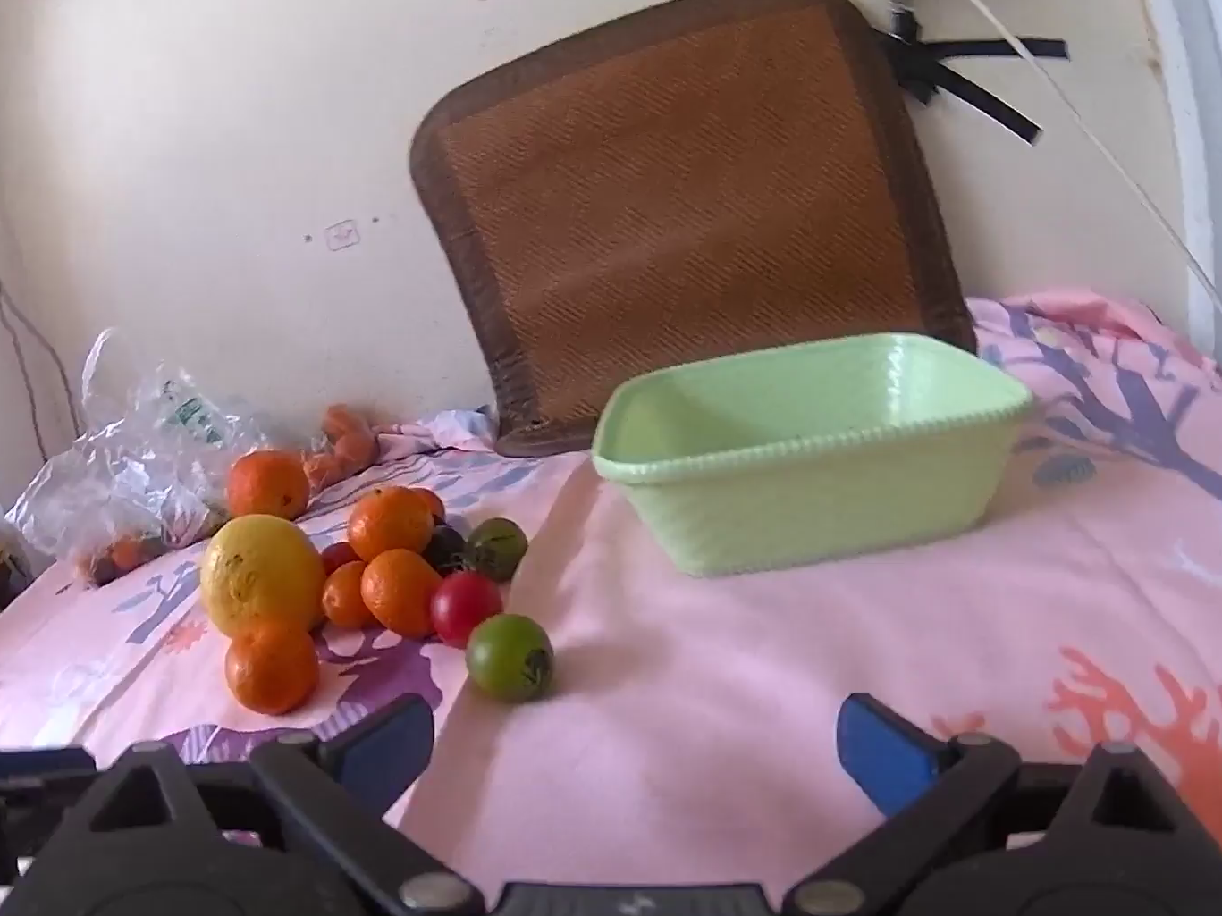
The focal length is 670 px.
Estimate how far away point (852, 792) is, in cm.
15.2
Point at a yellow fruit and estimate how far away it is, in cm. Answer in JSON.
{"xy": [262, 568], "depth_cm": 26.5}
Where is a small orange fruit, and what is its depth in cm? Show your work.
Pixel: (396, 584)
Endpoints: (391, 630), (407, 549)
Size in the image = sqrt((407 - 391)^2 + (630 - 549)^2) = 83 px
True size: about 3.3 cm
Depth = focal length * true size / size in the image = 670 * 3.3 / 83 = 26.6 cm
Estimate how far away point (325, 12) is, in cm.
41.5
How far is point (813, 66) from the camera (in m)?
0.386
